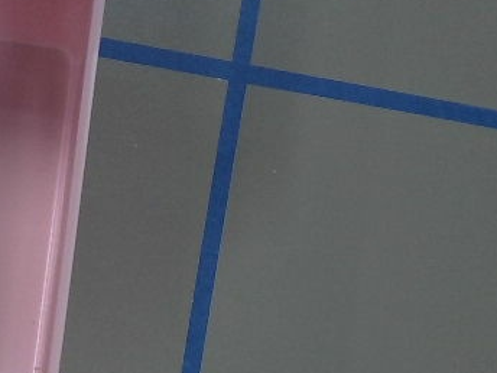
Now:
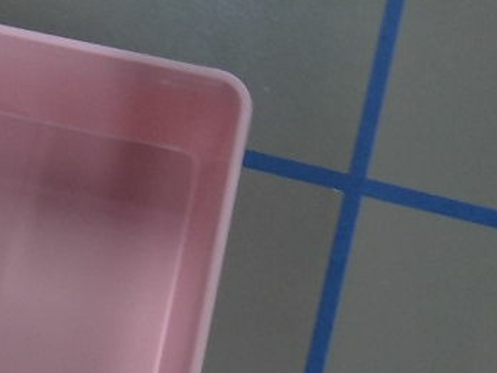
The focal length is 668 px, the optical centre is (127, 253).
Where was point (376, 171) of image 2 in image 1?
[260, 57]
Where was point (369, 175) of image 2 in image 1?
[252, 62]
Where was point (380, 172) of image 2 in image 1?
[264, 58]
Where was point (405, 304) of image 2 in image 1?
[294, 194]
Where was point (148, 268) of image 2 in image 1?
[28, 176]
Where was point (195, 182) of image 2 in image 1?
[71, 81]
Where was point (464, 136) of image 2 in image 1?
[347, 15]
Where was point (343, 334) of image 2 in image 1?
[234, 229]
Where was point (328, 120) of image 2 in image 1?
[208, 5]
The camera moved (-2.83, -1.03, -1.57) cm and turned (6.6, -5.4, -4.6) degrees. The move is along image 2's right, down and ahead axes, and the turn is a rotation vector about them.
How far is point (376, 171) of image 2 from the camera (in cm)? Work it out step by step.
Match in image 1: (260, 57)
Lens distortion: small
Corrected for the turn = (260, 57) rotated by (-6.6, 5.4, 4.6) degrees = (335, 148)
Parallax in x = 335 - 376 = -41 px
Pixels from centre = 335 - 127 = 208 px
Depth = (focal length * move right - pixels from centre * move ahead) / parallax = (668 * (-2.83) - 208 * (-1.57)) / (-41) = (-1890.44 - (-326.56)) / (-41) = -1563.88 / (-41) = 38.1 cm
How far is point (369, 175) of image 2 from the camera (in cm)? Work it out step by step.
Match in image 1: (252, 62)
Lens distortion: small
Corrected for the turn = (252, 62) rotated by (-6.6, 5.4, 4.6) degrees = (326, 153)
Parallax in x = 326 - 369 = -43 px
Pixels from centre = 326 - 127 = 199 px
Depth = (focal length * move right - pixels from centre * move ahead) / parallax = (668 * (-2.83) - 199 * (-1.57)) / (-43) = (-1890.44 - (-312.43)) / (-43) = -1578.01 / (-43) = 36.7 cm
